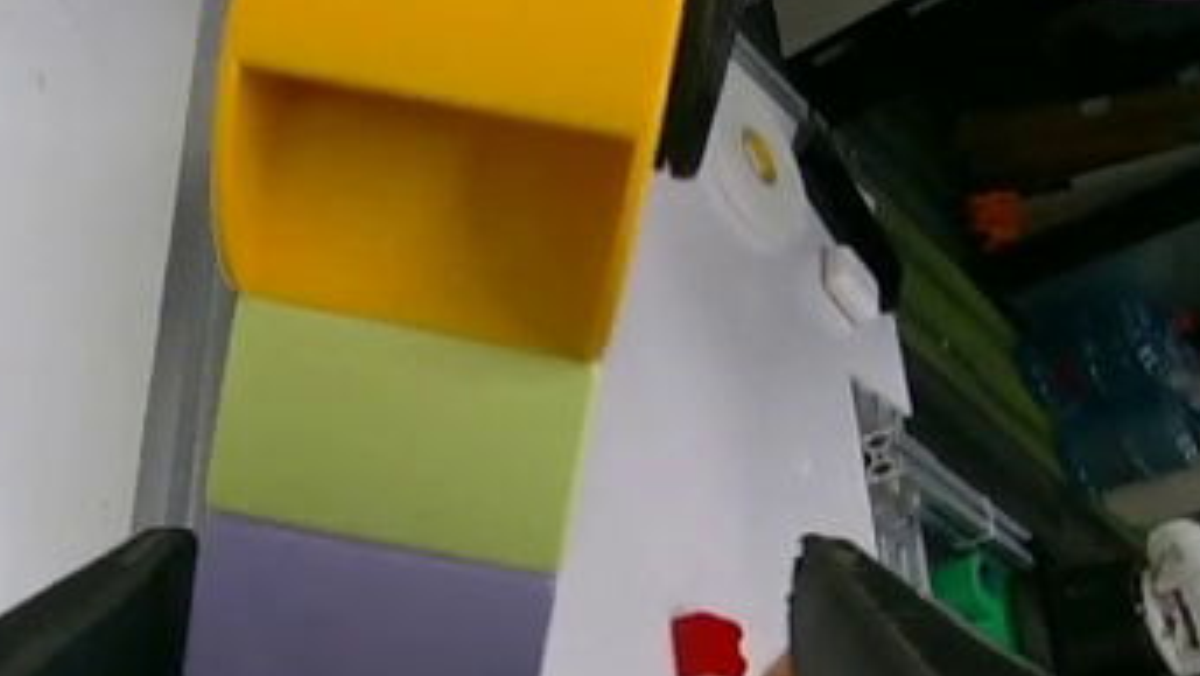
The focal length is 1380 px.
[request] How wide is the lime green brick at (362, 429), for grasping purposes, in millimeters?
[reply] approximately 18 millimeters
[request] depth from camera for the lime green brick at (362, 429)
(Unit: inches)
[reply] approximately 4.6 inches
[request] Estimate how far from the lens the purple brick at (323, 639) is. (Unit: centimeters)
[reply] approximately 11.9 centimeters
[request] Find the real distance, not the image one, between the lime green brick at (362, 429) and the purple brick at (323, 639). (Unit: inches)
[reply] approximately 0.7 inches
